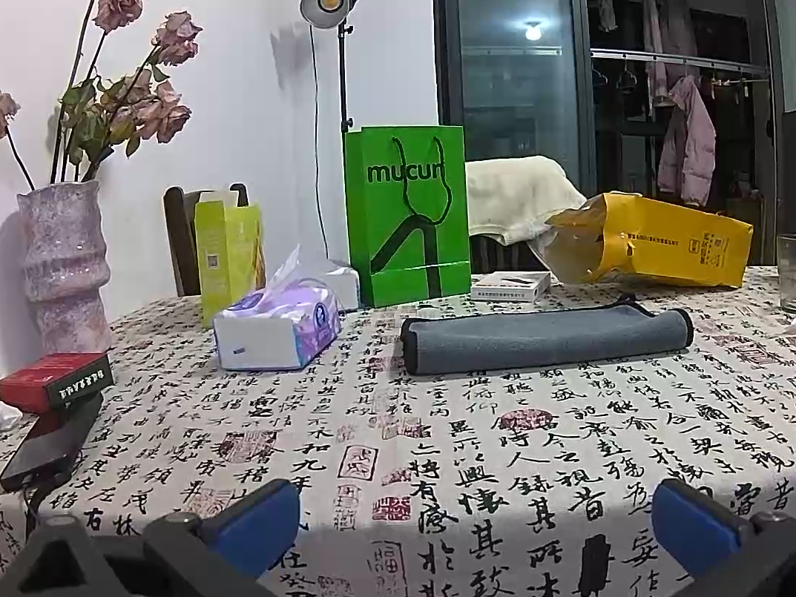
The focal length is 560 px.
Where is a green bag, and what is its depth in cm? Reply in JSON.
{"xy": [406, 213], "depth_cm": 81.5}
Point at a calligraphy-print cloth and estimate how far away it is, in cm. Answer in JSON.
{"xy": [555, 447], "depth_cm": 37.1}
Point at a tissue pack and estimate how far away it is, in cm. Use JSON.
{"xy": [277, 332], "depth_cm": 53.2}
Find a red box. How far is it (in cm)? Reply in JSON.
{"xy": [54, 380], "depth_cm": 43.8}
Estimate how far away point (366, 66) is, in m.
2.049
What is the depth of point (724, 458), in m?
0.338
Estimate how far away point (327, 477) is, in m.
0.340
